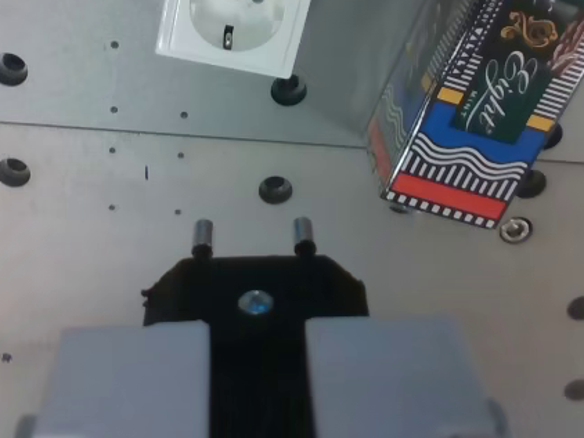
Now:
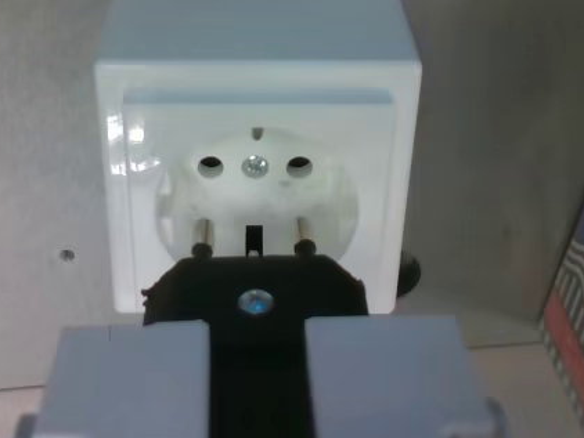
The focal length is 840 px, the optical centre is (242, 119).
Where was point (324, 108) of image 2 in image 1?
out of view
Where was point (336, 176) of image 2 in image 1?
[276, 0]
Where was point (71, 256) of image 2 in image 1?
[116, 45]
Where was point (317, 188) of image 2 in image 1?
[263, 10]
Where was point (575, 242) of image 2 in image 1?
[388, 84]
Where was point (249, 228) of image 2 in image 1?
[227, 26]
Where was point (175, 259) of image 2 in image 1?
[193, 24]
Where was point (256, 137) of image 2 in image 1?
out of view
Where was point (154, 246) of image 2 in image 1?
[184, 16]
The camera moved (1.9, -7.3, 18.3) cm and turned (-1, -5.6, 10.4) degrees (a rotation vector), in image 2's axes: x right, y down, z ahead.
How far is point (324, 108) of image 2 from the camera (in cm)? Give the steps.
In image 1: out of view, so can't triangulate
Depth ≈ 15.3 cm
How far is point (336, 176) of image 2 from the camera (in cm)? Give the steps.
In image 1: (276, 0)
Lens distortion: small
Without the rotation = (276, 0) rotated by (1, 5.6, -10.4) degrees = (335, -28)
Shift in y = -28 - 176 = -204 px
Pixels from centre = -28 - 119 = -147 px
Depth = (focal length × move down - pixels from centre × move ahead) / shift = (840 × (-7.3) - (-147) × 18.3) / (-204) = (-6132 - (-2690.1)) / (-204) = -3441.9 / (-204) = 16.9 cm
